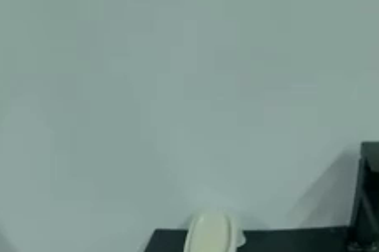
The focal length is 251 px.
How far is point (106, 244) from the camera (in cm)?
56.8
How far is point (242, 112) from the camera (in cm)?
39.0
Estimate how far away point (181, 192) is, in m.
0.466
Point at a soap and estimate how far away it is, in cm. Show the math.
Position in the image: (207, 236)
Edges: (188, 232), (242, 243)
Apparent size = √((242 - 188)² + (243 - 232)²) = 55 px
Physical size ≈ 8.9 cm
Depth = focal length × physical size / apparent size = 251 × 8.9 / 55 = 40.6 cm
